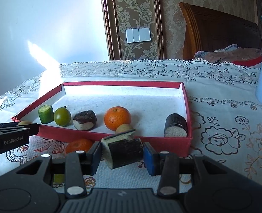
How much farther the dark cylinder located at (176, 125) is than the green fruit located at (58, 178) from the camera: 48 millimeters.
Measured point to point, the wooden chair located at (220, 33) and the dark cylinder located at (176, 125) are 1451 millimeters apart.
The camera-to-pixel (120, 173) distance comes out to 186 millimeters.
